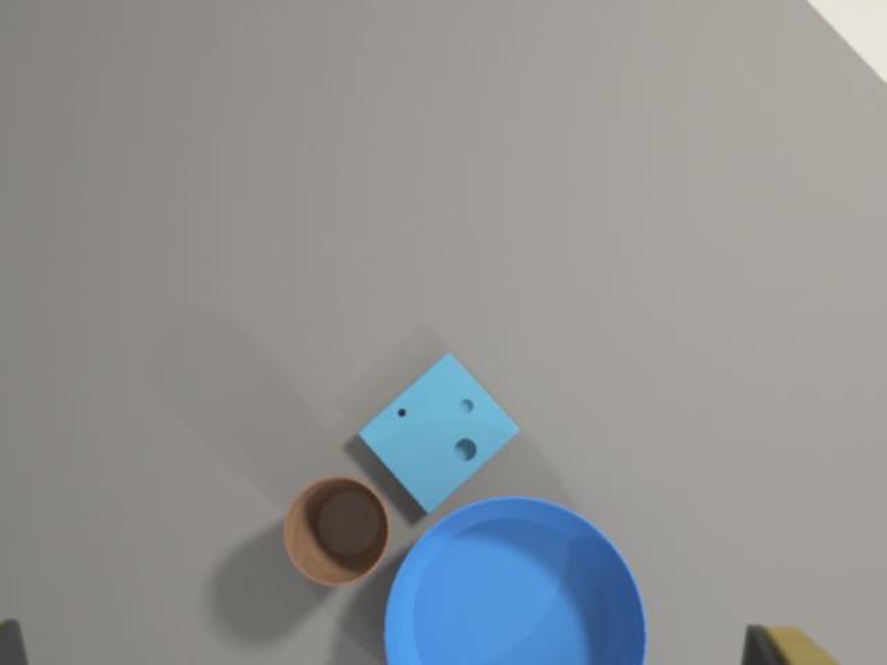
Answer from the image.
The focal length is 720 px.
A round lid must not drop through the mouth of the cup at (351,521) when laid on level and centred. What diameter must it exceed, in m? 0.054 m
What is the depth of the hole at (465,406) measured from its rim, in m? 0.003 m
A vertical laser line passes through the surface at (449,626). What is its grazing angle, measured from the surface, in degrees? 90°
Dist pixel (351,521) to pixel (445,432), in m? 0.077 m
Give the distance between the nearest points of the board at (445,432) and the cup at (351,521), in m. 0.017 m
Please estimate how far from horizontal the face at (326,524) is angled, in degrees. 2°
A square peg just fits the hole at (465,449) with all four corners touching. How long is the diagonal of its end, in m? 0.013 m
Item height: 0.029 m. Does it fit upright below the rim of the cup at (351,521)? yep
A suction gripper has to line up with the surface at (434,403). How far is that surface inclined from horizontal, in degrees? 0°
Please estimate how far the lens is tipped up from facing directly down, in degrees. 11°
